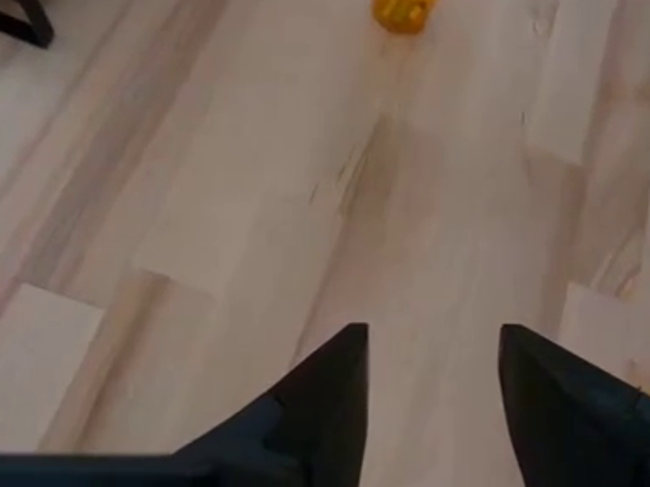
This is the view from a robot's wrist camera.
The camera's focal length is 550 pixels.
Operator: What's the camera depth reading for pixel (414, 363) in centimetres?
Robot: 28.9 centimeters
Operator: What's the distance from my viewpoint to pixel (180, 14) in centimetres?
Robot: 34.1 centimeters
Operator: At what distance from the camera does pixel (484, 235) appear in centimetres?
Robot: 31.9 centimeters
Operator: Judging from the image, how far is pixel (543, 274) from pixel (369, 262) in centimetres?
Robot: 10.7 centimeters
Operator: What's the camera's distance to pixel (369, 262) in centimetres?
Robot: 30.5 centimeters
